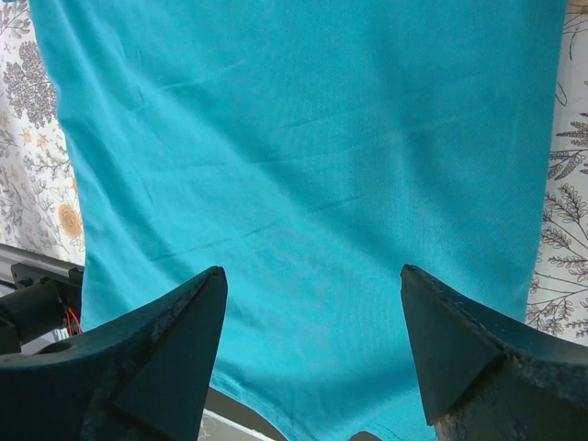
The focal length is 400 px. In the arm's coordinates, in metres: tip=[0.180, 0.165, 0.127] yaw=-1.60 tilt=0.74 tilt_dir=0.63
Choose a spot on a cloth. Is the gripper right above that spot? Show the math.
Cloth: at (307, 138)
Where the gripper would land: (408, 201)
Gap right in the image: about -0.072 m
Gap up in the image: about 0.036 m
Image right, in the arm's axes = (cos(yaw), sin(yaw)) = (cos(-1.60), sin(-1.60)) = (-0.029, -1.000)
Image up, in the arm's axes = (-sin(yaw), cos(yaw)) = (1.000, -0.029)
Move = gap right * image right + gap up * image up = -0.072 * (-0.029, -1.000) + 0.036 * (1.000, -0.029) = (0.038, 0.071) m
New position = tip + move = (0.180, 0.165) + (0.038, 0.071) = (0.218, 0.236) m
Distance to move = sqrt(0.038^2 + 0.071^2) = 0.081 m
Lined up (within 0.02 m)? 0.081 >= 0.02, so no
